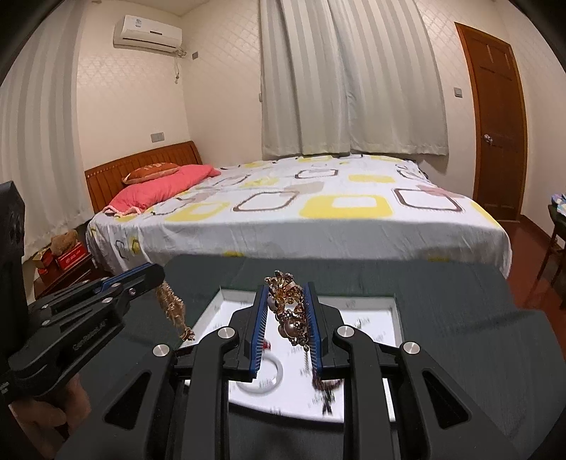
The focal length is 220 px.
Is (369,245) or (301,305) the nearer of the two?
(301,305)

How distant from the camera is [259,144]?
6.317 feet

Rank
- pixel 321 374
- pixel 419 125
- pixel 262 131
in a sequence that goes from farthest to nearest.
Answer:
pixel 262 131 > pixel 419 125 > pixel 321 374

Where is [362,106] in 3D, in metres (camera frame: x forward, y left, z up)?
(1.439, -0.610, 1.054)

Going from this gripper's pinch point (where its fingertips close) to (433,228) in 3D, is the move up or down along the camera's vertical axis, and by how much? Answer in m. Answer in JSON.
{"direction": "up", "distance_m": 0.060}

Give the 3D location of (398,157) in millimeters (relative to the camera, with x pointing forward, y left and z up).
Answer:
(1551, -933, 672)

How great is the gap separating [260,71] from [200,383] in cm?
219.7

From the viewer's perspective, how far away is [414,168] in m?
1.241

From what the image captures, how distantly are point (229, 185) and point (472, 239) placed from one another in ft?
3.750

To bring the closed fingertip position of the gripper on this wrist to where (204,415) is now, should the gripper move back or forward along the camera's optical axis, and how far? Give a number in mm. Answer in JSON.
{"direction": "back", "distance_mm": 88}

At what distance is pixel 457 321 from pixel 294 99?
188.9cm

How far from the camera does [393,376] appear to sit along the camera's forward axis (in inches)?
2.46

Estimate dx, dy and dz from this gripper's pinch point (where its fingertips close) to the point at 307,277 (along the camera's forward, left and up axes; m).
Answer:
(0.348, -0.046, -0.053)

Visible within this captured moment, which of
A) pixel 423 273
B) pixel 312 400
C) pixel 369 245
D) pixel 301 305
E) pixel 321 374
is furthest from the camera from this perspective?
pixel 369 245

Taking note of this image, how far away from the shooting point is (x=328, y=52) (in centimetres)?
128.3

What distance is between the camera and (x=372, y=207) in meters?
0.566

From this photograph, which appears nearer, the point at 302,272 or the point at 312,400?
the point at 312,400

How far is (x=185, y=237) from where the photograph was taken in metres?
0.698

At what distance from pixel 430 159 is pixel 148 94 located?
265.6cm

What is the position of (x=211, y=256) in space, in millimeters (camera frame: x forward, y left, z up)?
(632, 226, -57)

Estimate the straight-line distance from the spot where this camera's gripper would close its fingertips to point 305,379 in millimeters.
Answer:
193

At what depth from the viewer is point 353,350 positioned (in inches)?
2.63

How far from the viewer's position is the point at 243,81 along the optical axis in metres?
1.664

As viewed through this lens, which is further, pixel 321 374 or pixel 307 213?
pixel 307 213

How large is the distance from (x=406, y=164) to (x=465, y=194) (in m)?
0.909

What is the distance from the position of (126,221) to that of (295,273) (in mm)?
941

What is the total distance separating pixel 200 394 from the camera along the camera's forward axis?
1.88 inches
